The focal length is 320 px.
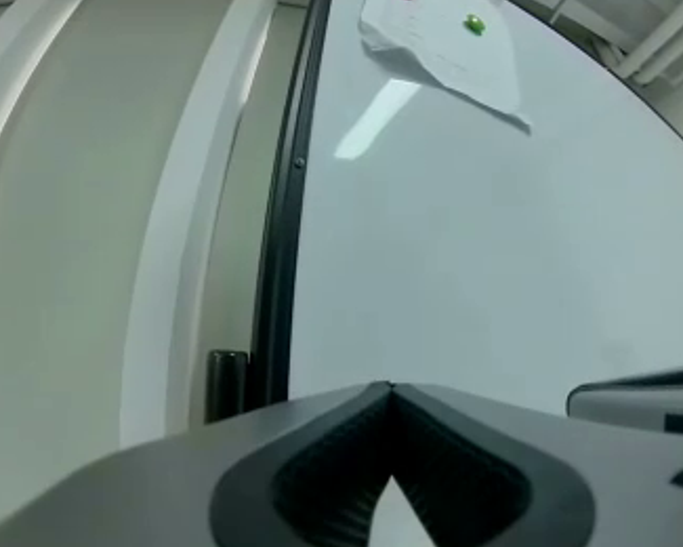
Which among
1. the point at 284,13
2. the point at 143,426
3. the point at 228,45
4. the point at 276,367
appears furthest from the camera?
the point at 284,13

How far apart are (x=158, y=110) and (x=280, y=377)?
1.110 m

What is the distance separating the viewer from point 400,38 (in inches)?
10.32

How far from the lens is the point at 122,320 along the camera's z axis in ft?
2.530

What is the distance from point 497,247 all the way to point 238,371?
0.211 m

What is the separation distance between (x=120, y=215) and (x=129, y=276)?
185mm

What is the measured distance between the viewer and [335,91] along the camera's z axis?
22.9 centimetres

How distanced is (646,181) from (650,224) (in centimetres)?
10.5

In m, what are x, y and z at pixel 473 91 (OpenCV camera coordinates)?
(0.136, -0.191, 0.280)

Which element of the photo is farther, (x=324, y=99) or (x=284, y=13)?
(x=284, y=13)

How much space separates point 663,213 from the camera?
0.396 meters

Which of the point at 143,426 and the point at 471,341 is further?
the point at 143,426

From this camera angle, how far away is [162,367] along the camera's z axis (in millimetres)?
592

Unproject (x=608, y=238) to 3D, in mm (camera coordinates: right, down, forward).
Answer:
(322, -35, 303)

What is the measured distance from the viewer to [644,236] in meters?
0.342

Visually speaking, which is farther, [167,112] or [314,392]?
[167,112]

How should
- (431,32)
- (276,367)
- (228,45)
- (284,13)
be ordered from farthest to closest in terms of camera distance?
1. (284,13)
2. (228,45)
3. (431,32)
4. (276,367)

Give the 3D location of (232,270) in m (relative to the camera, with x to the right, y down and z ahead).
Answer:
(-0.301, -0.006, 0.867)

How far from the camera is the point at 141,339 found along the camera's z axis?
0.595 metres

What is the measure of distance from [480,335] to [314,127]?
196 millimetres

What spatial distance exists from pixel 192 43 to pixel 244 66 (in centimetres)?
34.5

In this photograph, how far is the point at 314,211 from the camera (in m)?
0.202

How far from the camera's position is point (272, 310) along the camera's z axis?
0.581 ft
